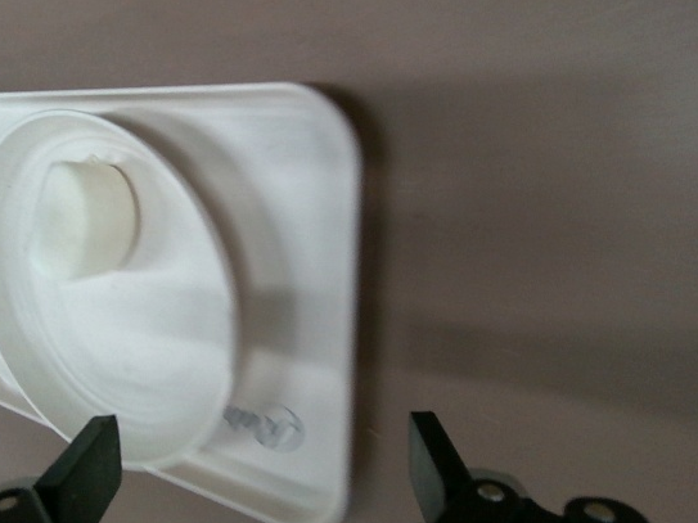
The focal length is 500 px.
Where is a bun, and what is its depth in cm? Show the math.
Location: (86, 216)
Edge pixels: (84, 161), (84, 276)
Apparent size = 276 − 161 = 115 px
Actual size ≈ 6.0 cm
Depth = focal length × actual size ÷ apparent size = 500 × 6.0 ÷ 115 = 26.1 cm
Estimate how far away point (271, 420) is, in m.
0.26
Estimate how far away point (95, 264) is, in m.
0.26
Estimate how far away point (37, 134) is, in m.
0.30
